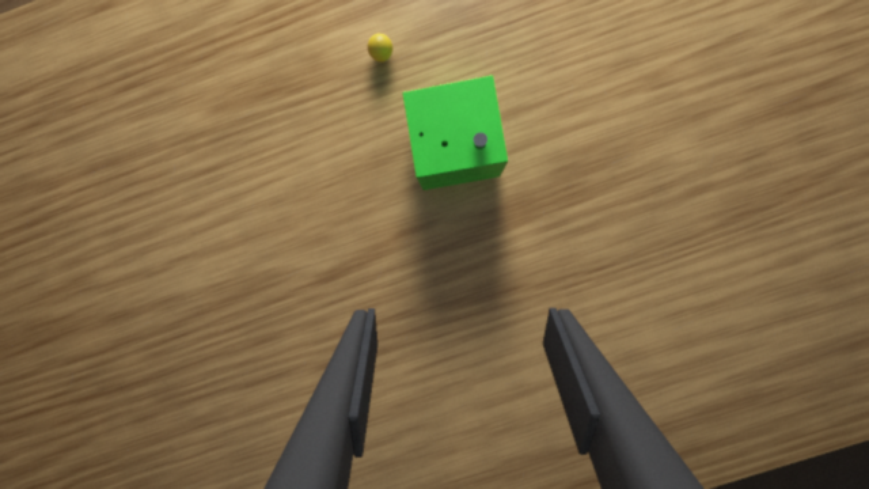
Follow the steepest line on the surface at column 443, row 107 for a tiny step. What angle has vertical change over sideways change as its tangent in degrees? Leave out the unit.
0

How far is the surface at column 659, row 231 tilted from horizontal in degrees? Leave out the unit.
0

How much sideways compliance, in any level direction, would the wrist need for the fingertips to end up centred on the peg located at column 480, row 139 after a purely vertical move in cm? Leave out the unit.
12.2

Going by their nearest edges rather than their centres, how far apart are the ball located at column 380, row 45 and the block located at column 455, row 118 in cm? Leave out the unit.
6.4

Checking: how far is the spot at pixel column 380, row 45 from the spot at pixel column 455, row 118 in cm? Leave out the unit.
12.8

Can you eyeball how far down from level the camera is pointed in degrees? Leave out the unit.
86

